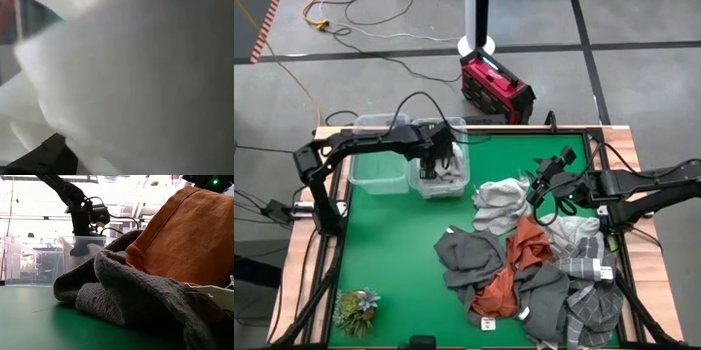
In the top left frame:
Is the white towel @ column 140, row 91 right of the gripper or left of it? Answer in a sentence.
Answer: To line up with the white towel @ column 140, row 91, the gripper must shift right.
